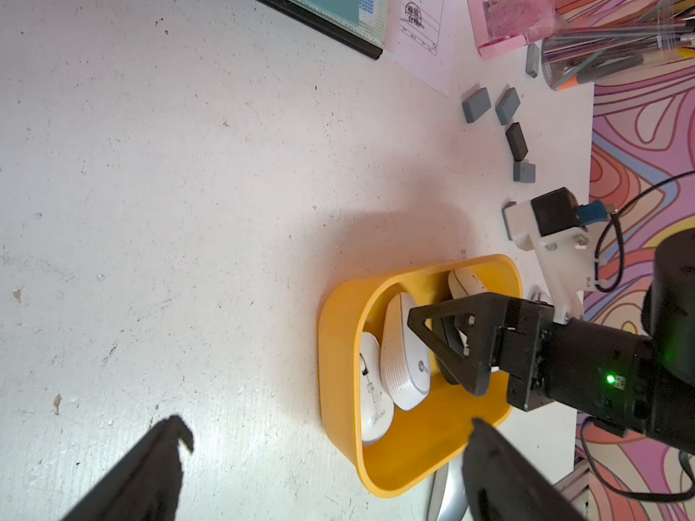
**How far away from the viewer does the drawing sheet at (x=426, y=5) sit in m?**
0.398 metres

**Sideways, where's the drawing sheet at (x=426, y=5) compared to the fingertips in m?**
right 0.112 metres

**Using the camera on the wrist, should the hand be nudged up or down to point right at the drawing sheet at (x=426, y=5)?**
up

